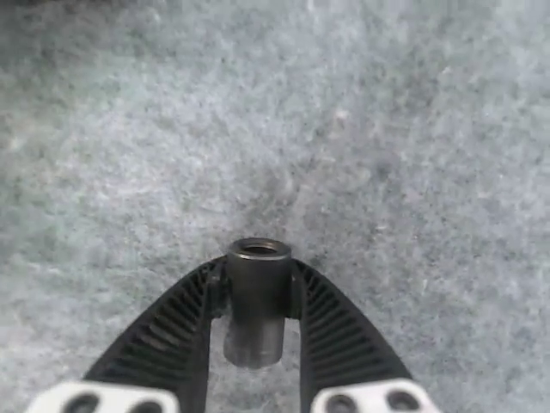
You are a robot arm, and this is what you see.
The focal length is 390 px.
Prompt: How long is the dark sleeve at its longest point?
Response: Around 3.8 centimeters long.

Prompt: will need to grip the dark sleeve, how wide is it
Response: 1.9 centimeters or so.

